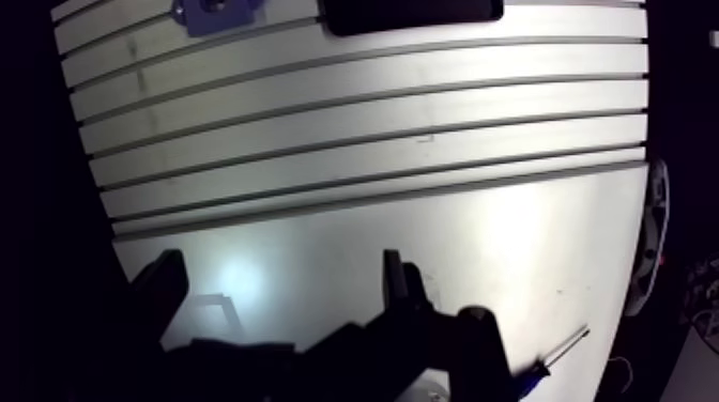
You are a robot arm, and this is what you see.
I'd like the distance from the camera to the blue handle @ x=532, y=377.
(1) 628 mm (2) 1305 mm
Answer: 1
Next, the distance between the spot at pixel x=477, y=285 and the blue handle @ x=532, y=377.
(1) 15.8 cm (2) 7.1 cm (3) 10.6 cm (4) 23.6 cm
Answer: 4
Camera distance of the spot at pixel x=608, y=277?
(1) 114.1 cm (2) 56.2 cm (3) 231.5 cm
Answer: 2
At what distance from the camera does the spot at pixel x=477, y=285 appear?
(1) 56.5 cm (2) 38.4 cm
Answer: 1
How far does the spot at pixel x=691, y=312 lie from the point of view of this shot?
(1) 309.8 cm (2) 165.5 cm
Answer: 2
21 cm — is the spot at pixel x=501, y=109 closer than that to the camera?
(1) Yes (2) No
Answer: 2
